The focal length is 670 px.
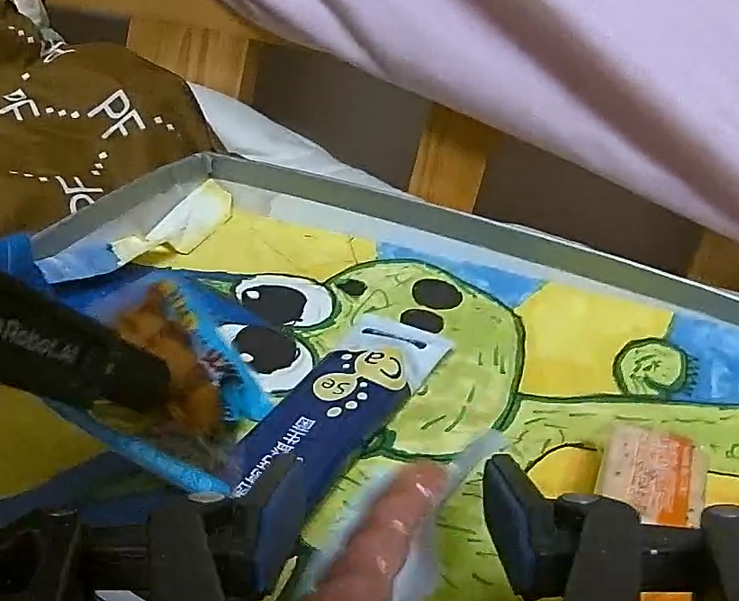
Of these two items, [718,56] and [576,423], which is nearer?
[576,423]

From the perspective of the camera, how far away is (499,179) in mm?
419

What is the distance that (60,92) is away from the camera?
1.222ft

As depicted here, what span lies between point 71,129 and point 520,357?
285 millimetres

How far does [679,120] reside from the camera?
314mm

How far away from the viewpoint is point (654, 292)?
0.311 metres

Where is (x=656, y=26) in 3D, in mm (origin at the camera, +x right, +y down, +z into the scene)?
(154, -150, 321)

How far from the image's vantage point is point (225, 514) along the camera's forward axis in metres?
0.101

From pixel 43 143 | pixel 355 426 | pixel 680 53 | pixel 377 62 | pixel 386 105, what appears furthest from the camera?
pixel 386 105

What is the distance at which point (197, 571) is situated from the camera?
0.073 meters

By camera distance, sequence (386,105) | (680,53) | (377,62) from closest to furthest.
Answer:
(680,53) < (377,62) < (386,105)

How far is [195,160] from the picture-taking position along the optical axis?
37.1 cm

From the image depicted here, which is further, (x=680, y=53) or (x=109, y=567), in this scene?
(x=680, y=53)

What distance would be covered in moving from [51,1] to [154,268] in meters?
0.352

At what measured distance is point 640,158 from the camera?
342mm

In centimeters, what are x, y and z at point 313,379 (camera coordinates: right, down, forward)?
(-2.1, 3.0, 25.3)

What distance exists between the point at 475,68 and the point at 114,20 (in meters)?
0.309

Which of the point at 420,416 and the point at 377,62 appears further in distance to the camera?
the point at 377,62

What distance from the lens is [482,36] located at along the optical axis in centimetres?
35.9

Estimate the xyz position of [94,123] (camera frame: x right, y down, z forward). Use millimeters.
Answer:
(-165, -105, 369)

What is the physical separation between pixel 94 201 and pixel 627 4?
307mm

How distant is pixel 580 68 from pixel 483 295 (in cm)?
13.6

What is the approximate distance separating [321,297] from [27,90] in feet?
0.784
